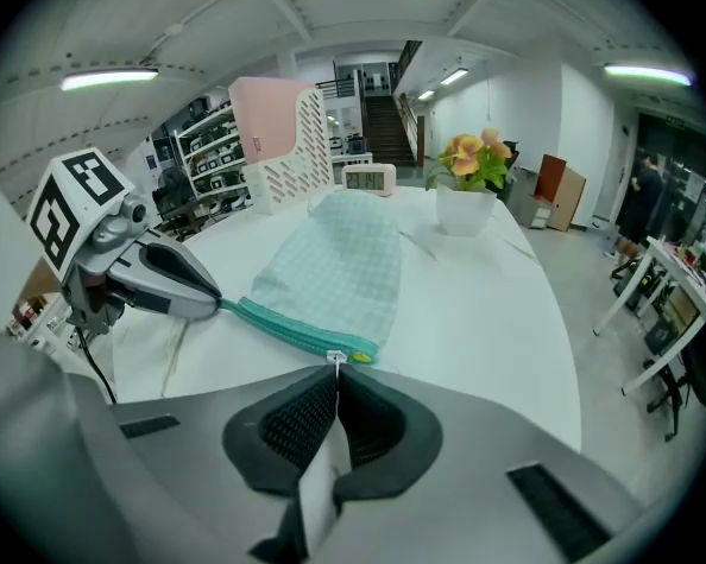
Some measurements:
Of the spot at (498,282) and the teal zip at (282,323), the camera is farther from the spot at (498,282).
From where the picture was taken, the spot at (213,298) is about 14 centimeters away.
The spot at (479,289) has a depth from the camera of 16 centimeters.
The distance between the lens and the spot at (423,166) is 379 centimeters.
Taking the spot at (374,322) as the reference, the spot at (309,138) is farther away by 26 centimeters.
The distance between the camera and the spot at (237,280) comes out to 20 centimeters.
